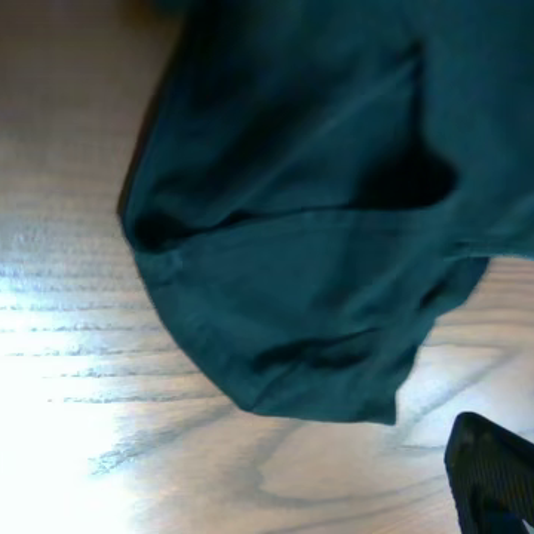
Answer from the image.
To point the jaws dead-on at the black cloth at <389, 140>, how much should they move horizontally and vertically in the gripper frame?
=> 2.9in to the right, then 1.3in up.
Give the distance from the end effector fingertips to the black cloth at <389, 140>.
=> 6.1in.
